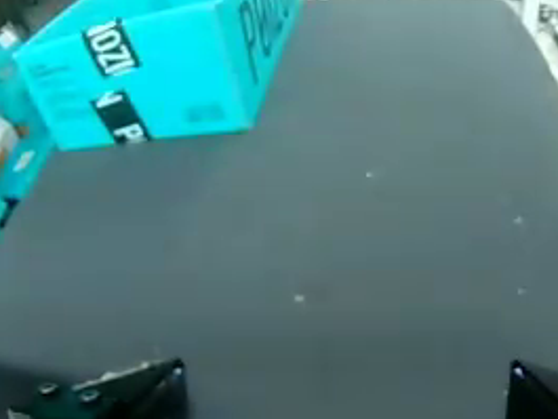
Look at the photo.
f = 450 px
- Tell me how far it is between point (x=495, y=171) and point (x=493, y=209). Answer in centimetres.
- 5.1 cm
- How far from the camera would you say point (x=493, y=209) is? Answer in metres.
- 0.355 m
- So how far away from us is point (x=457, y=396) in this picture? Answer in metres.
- 0.256 m
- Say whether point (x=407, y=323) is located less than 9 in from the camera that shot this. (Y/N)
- N
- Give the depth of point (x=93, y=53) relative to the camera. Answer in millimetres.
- 445 mm
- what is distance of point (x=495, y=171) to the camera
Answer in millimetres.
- 385 mm
